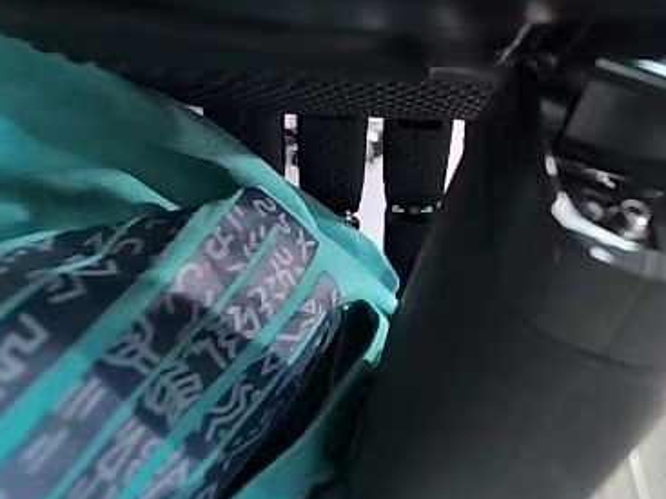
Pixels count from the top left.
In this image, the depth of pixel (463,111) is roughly 8.9cm.
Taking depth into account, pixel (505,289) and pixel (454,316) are 0.8cm apart.
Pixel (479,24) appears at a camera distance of 5.6cm.
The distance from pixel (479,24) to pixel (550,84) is 1.1cm.
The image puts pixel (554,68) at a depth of 5.9cm.
